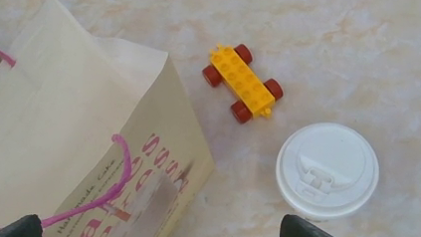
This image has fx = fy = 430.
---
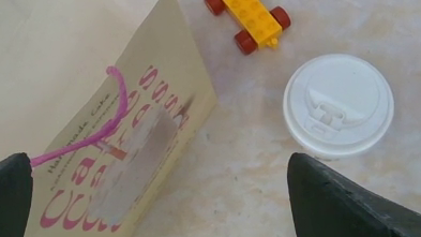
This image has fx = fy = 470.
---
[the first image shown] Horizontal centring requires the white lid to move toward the left.
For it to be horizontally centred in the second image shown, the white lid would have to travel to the left.
